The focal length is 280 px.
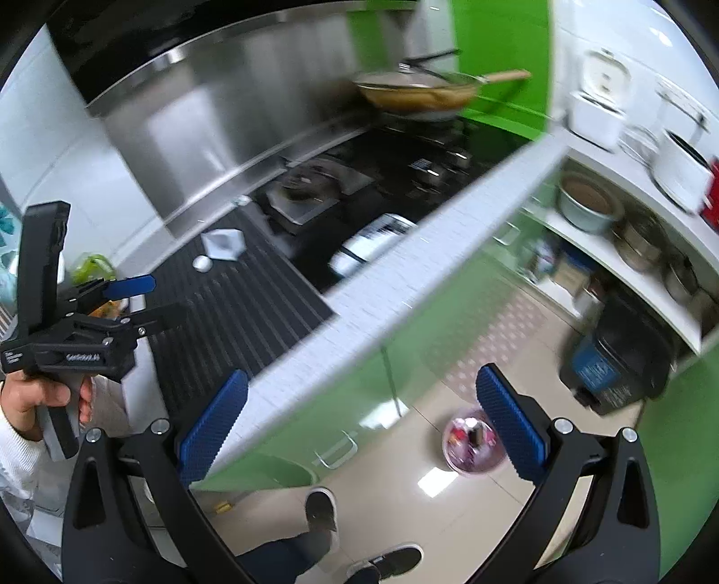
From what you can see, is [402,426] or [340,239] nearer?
[340,239]

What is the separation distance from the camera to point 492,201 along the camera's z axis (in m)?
0.455

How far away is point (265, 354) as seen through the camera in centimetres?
35.1

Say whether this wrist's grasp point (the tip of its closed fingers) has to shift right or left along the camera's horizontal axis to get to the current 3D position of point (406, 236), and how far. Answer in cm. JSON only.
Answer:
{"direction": "right", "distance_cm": 7.4}

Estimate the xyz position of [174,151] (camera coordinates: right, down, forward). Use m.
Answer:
(-0.432, -0.325, 0.475)

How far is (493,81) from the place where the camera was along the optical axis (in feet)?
1.797

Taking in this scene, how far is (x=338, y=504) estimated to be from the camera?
0.811 metres

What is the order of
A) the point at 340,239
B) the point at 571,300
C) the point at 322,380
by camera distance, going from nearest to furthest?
the point at 322,380
the point at 340,239
the point at 571,300

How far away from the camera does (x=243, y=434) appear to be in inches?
11.31

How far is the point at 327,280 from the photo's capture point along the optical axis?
403mm

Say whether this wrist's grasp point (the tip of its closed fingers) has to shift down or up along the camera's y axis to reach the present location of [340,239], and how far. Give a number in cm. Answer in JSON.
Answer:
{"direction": "up", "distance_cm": 12.2}

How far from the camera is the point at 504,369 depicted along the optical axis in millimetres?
1010

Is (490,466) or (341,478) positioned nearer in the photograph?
(490,466)

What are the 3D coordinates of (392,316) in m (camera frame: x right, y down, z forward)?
(0.042, 0.033, 0.356)

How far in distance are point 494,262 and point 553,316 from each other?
33.32 inches

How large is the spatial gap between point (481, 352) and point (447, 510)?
66.8 cm

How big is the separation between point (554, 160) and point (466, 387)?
874mm

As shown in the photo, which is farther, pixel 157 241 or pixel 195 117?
pixel 157 241

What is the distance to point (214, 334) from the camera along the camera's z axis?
386 mm

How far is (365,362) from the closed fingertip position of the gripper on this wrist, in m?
0.254

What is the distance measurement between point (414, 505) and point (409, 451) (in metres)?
0.222

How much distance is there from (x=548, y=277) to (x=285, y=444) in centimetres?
128.8

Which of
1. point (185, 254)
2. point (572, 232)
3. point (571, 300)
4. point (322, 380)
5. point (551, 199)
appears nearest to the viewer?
point (322, 380)

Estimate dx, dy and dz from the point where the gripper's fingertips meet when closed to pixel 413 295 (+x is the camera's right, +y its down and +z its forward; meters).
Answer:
(0.071, -0.030, 0.238)

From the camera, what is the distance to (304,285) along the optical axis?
41.0cm

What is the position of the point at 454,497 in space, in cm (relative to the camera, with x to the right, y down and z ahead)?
(34.4, 74.9, 75.3)

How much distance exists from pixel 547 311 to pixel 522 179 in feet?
2.958
